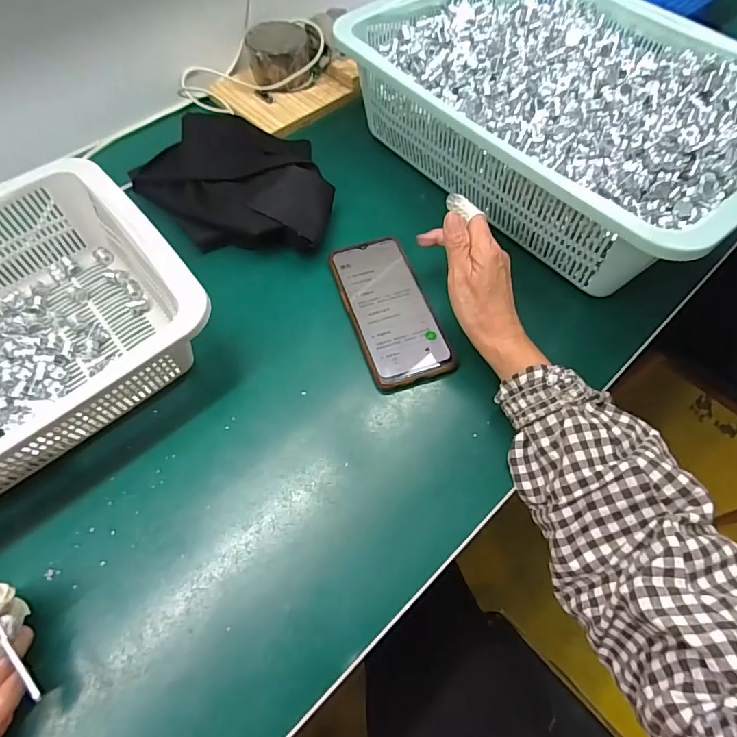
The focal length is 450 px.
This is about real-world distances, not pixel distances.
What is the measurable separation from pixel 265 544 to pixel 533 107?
462mm

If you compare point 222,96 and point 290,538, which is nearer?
point 290,538

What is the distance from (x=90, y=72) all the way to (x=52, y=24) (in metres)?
0.06

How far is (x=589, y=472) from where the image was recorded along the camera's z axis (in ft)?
1.04

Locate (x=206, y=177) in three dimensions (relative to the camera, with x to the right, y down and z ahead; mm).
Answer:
(-173, -204, 486)

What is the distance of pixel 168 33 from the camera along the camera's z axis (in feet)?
2.22

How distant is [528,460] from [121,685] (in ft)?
1.07

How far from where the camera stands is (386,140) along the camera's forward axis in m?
0.55

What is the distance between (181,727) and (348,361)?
28.4cm

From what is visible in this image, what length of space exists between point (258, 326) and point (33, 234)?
0.23 metres

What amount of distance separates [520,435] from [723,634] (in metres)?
0.16

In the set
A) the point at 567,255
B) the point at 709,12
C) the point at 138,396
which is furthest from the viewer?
the point at 709,12

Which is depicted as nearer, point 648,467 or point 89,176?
point 648,467

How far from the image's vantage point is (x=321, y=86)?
60.6 cm

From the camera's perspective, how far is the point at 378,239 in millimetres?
481

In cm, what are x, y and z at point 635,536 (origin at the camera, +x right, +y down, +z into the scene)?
(18.3, 11.5, 31.1)

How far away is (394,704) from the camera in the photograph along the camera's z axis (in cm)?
51.4

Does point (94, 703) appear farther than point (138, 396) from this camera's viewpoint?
No

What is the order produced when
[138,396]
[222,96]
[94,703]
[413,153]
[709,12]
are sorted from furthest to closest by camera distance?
[709,12]
[222,96]
[413,153]
[138,396]
[94,703]

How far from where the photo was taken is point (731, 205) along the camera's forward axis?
36.3cm

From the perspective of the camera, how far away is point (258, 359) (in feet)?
1.37

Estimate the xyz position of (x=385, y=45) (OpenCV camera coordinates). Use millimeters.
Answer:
(19, -370, 520)

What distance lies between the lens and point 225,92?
59.2 cm
